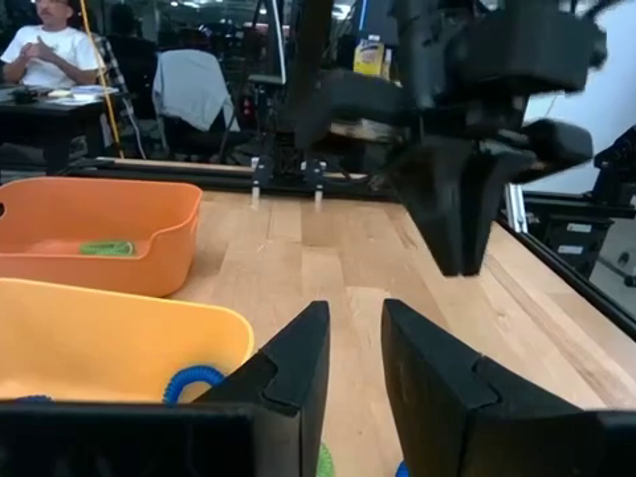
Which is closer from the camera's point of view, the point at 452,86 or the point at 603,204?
the point at 452,86

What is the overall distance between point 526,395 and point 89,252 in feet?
1.64

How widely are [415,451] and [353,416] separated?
24.5 cm

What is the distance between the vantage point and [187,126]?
131.23 inches

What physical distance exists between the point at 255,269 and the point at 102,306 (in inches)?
8.86

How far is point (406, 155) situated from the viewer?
0.26m

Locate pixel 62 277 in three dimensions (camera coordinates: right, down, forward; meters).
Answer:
(-0.234, 0.036, 0.388)

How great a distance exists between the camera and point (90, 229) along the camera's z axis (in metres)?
0.50

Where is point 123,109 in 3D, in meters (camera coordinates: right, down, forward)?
(-1.188, -0.790, 2.606)

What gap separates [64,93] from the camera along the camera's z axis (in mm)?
2129

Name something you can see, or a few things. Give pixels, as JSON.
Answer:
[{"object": "person", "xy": [53, 53]}]

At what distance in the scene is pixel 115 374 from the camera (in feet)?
0.96

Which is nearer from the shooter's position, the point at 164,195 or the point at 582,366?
the point at 582,366

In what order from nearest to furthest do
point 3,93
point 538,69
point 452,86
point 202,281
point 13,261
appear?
point 538,69 → point 452,86 → point 13,261 → point 202,281 → point 3,93

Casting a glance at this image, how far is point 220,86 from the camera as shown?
10.715 ft

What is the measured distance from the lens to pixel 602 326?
450mm

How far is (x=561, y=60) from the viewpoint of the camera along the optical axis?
0.21 metres

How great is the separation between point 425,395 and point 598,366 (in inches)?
15.76
